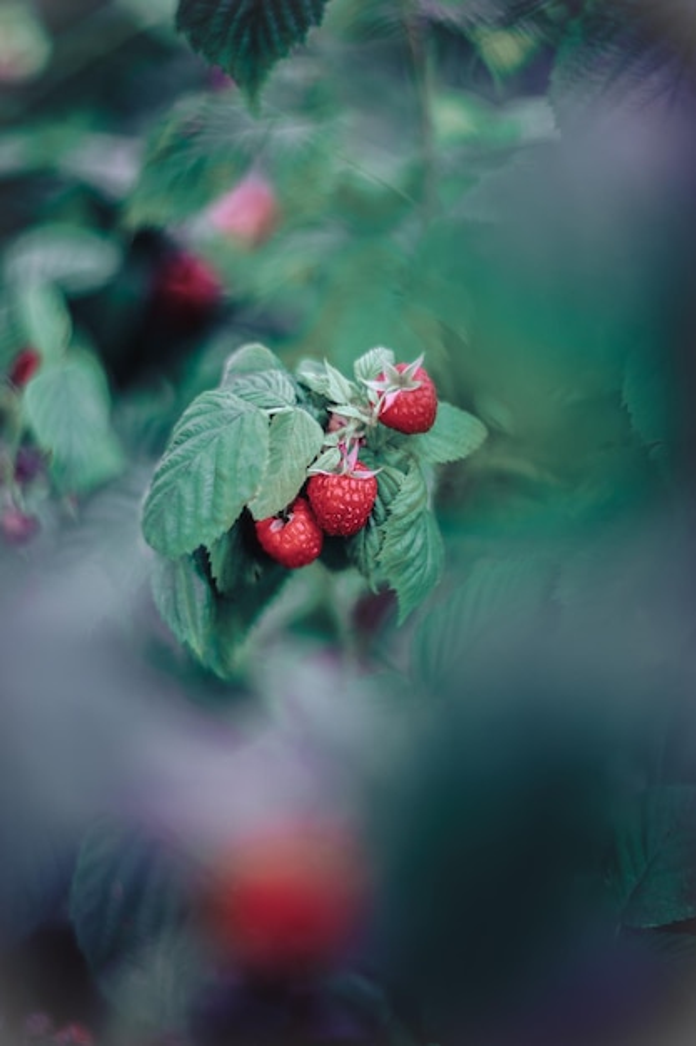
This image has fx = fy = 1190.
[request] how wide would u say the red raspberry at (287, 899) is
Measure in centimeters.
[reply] It measures about 1.8 cm.
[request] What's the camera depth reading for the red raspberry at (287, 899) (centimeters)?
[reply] It's 14.1 cm away.
